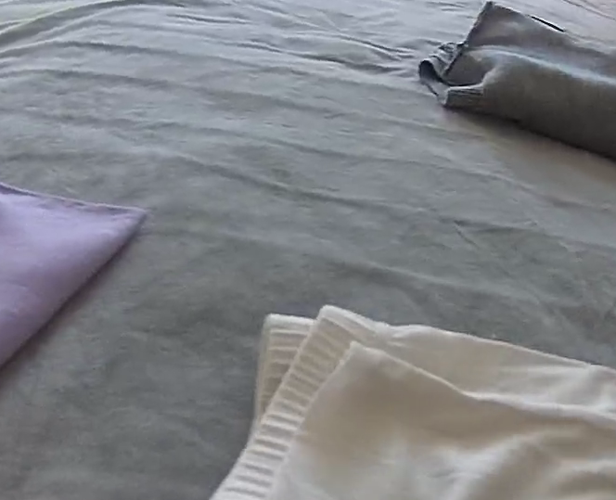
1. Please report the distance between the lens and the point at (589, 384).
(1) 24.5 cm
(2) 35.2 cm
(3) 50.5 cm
1
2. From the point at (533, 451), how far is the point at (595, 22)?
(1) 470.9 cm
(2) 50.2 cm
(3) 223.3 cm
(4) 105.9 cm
4
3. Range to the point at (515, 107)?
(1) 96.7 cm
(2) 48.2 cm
2
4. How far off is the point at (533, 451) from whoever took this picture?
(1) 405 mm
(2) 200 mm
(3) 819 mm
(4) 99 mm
2
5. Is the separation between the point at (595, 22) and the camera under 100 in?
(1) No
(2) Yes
2
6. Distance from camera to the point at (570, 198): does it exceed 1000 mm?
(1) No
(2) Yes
1
